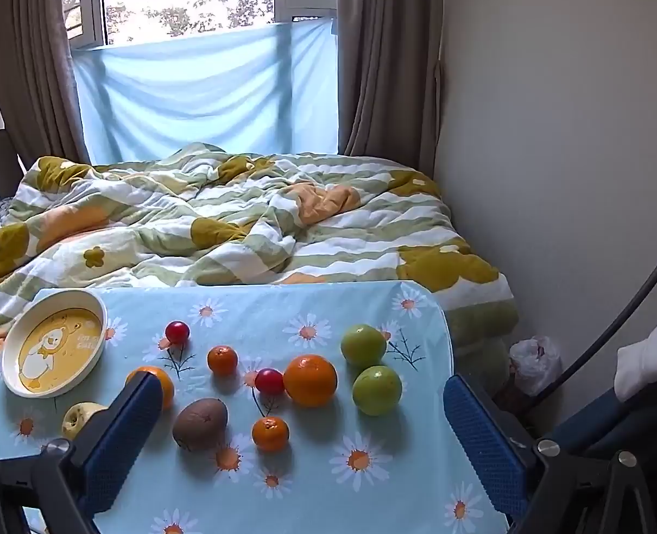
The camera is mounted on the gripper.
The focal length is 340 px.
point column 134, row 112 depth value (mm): 1324
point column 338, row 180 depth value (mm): 1196
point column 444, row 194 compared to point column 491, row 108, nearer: point column 491, row 108
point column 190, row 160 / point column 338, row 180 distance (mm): 606
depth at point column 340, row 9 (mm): 1059
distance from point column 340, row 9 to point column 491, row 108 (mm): 721
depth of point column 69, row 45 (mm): 896
